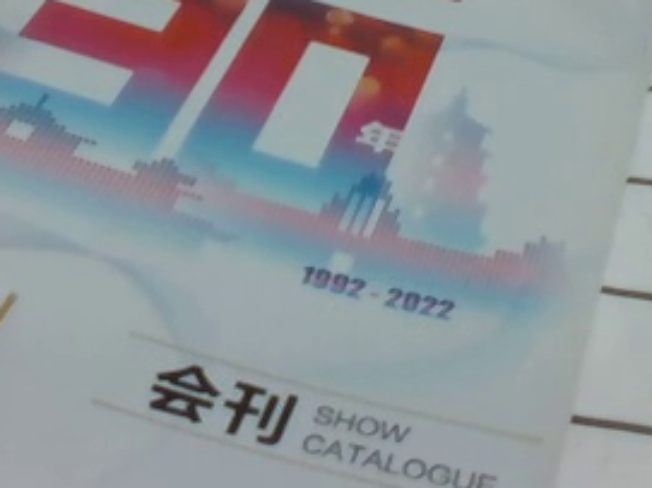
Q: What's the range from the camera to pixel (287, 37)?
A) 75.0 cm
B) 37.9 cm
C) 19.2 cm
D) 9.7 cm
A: B
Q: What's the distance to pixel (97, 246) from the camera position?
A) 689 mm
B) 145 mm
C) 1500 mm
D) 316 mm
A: D
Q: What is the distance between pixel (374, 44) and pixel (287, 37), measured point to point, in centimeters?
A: 2.3 cm.
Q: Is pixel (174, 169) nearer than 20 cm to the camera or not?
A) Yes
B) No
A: B
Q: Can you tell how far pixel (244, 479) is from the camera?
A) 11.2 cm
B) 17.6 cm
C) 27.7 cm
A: C
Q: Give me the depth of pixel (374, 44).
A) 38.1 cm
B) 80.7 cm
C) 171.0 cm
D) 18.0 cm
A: A
